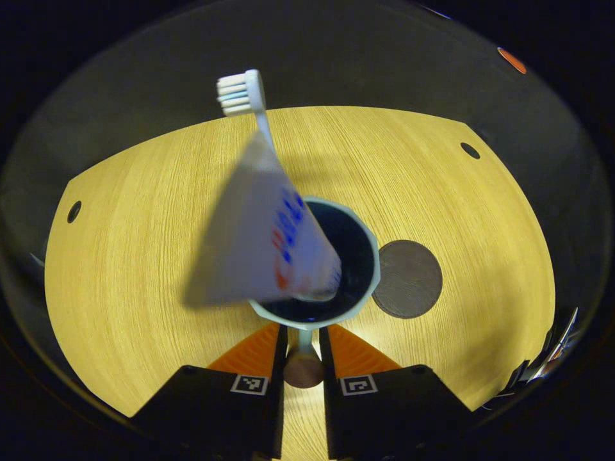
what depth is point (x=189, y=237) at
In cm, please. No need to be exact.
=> about 22 cm
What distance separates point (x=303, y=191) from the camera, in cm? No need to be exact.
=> about 25 cm
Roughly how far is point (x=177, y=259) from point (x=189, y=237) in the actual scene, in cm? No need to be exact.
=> about 3 cm
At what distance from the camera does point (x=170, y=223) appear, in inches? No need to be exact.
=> about 9 in
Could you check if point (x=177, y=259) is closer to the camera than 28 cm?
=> yes
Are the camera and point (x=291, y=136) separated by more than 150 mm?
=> yes
